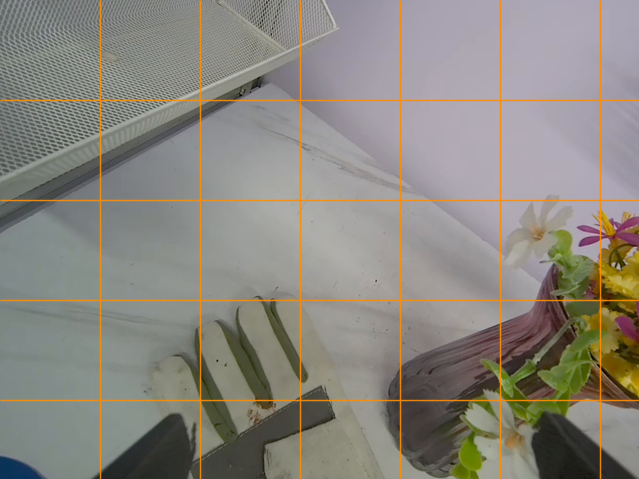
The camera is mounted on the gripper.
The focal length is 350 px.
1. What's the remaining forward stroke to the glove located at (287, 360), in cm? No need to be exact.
19
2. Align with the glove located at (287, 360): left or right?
left
